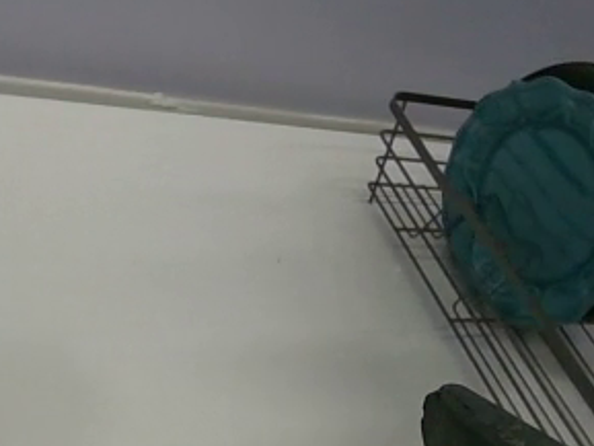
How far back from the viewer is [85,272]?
1.883 feet

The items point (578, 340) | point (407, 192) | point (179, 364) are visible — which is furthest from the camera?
point (407, 192)

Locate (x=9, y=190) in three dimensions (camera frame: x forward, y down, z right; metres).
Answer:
(0.605, -0.025, -0.220)

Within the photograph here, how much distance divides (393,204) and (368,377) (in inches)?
9.40

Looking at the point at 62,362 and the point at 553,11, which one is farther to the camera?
the point at 553,11

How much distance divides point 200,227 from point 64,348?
0.600 feet

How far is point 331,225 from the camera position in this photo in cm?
74.3

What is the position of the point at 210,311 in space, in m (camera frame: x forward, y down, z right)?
(0.597, 0.067, -0.065)

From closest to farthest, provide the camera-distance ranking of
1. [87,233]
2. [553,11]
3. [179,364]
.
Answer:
[179,364]
[87,233]
[553,11]

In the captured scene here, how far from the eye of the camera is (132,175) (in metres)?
0.679

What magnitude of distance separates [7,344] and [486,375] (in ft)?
1.278

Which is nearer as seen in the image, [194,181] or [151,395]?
[151,395]

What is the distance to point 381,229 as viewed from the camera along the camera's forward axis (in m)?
0.771

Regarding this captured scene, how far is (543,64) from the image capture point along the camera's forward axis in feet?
3.231

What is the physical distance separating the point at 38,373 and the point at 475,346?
37.9 centimetres

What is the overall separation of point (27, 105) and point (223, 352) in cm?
28.9

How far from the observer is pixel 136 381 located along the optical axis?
1.712 feet

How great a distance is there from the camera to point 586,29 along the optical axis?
0.966m

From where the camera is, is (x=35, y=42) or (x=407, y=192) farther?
(x=407, y=192)

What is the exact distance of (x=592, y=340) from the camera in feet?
2.584

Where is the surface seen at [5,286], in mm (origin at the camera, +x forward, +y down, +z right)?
(533, 43, -199)

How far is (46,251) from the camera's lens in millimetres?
573

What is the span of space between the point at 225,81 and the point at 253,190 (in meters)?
0.153
